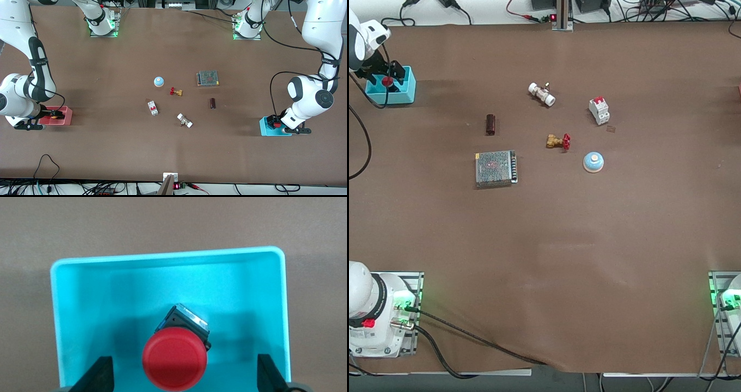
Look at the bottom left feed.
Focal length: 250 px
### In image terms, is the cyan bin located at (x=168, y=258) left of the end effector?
yes

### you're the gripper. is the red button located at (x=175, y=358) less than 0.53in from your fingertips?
no

